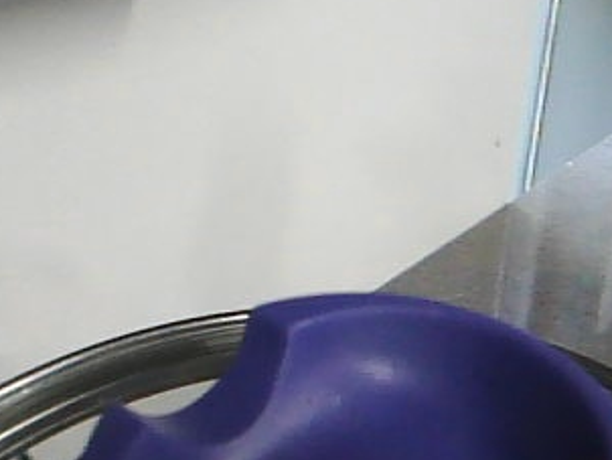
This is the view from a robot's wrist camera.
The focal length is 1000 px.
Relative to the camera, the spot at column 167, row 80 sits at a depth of 48.6 centimeters.
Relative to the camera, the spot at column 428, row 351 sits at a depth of 11.9 centimeters.
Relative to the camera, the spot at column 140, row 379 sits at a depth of 19.9 centimeters.
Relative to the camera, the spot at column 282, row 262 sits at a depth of 60.8 centimeters.
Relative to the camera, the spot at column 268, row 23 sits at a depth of 52.7 centimeters.
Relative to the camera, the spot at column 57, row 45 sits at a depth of 43.2 centimeters.
